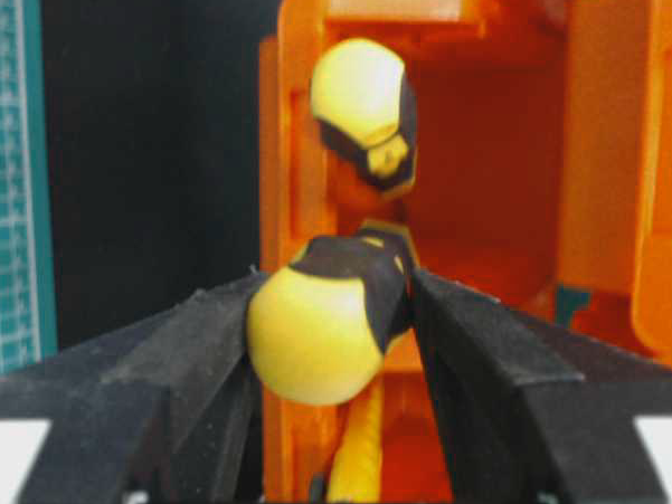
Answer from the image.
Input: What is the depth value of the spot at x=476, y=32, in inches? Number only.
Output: 9.0
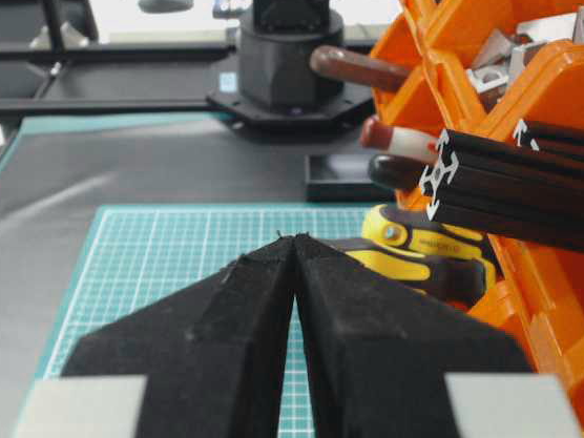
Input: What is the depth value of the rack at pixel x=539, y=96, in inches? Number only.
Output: 8.0
